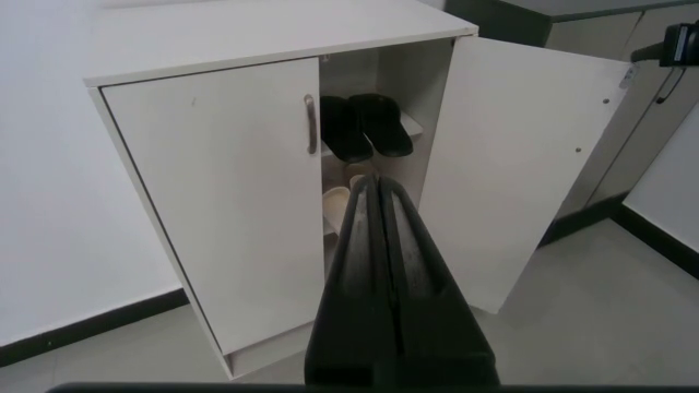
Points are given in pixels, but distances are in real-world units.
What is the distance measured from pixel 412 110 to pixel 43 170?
785mm

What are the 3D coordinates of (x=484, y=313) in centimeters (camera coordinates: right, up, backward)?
(44.4, -36.6, -115.3)

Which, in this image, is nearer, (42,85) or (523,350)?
(42,85)

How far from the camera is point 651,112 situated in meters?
1.033

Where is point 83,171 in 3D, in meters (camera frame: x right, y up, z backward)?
(-0.563, 0.062, -0.760)

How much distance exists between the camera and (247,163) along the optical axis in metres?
0.546

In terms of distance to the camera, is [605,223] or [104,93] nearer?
[104,93]

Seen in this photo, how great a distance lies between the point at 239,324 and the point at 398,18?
0.695m

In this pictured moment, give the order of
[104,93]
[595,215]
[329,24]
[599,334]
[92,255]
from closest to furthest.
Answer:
[104,93], [329,24], [92,255], [599,334], [595,215]

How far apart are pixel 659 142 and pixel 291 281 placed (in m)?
1.305

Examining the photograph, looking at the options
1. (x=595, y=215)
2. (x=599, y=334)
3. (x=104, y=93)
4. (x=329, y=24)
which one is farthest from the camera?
(x=595, y=215)

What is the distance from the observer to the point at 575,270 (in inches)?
50.74

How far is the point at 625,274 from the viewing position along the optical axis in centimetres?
129.0

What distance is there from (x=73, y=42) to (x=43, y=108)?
0.143 meters

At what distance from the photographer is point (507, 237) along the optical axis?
0.790 meters

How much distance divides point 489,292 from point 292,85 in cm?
72.9

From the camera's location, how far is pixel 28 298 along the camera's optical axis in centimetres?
89.7

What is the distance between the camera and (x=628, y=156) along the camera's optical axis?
1.157 meters

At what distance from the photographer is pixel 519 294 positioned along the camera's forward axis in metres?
1.200

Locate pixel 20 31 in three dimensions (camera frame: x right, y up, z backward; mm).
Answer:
(-538, 280, -590)

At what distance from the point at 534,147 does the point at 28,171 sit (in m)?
0.984

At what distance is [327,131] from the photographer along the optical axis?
715mm

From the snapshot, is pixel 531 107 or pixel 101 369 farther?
pixel 101 369
